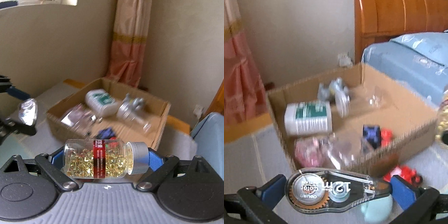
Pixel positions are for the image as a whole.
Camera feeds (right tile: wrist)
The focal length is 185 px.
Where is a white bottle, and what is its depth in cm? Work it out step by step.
Pixel: (309, 119)
Edge pixels: (284, 121), (331, 116)
Size in pixels = sqrt((331 - 284)^2 + (121 - 116)^2) = 47 px
True size: about 8.3 cm
Distance = focal length * true size / size in pixels = 185 * 8.3 / 47 = 32.7 cm
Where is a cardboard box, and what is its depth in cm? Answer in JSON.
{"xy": [403, 140], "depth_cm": 25.2}
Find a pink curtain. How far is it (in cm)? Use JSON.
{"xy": [227, 61], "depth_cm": 64.1}
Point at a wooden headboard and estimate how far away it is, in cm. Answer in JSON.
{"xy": [410, 4], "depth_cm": 102.7}
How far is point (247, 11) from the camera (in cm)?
77.8
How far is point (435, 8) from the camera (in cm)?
112.9
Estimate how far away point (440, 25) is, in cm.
122.8
